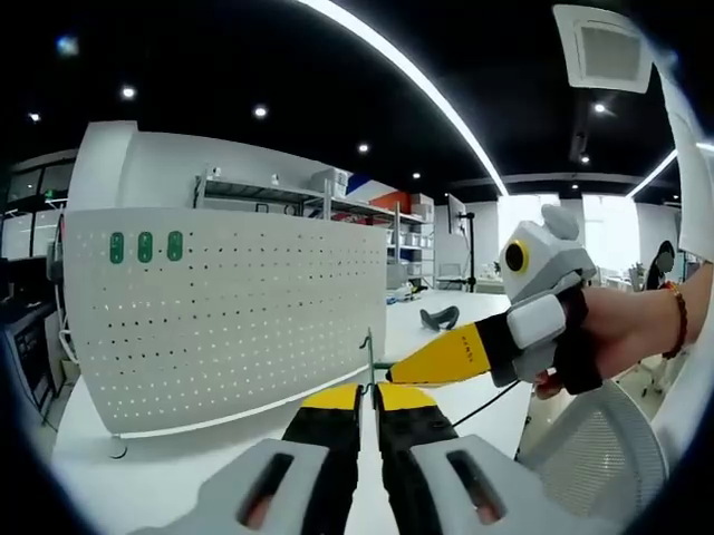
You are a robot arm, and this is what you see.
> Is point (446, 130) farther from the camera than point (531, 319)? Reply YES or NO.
YES.
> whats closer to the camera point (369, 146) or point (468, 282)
Point (468, 282).
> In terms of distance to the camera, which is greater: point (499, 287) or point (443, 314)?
Point (499, 287).
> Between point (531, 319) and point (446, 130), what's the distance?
About 3.91 m.
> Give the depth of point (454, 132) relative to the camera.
About 3.04 m.
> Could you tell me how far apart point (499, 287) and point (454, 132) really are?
About 2.47 m.
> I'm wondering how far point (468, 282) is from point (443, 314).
About 1.28 m.
